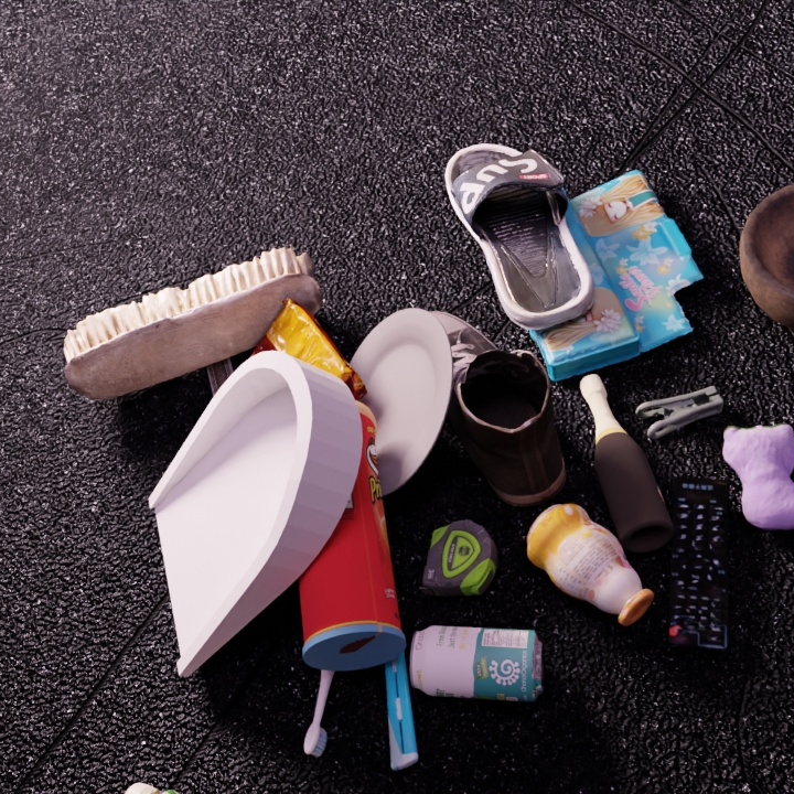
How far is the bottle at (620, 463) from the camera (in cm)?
89.4
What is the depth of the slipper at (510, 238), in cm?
101.9
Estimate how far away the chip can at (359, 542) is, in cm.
84.2
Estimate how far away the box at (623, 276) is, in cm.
102.5
